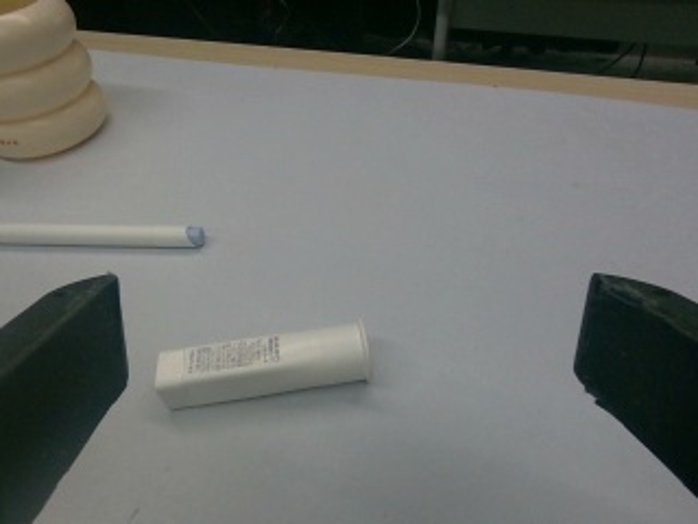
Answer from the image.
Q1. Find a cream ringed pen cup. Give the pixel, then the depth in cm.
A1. (11, 73), 30cm

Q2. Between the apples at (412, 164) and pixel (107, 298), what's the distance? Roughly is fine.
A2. I don't see the apples anywhere in the frame.

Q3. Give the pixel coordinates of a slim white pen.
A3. (86, 234)

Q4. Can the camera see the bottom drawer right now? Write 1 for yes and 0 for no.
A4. 0

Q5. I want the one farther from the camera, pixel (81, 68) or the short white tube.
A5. Pixel (81, 68) is the farther one.

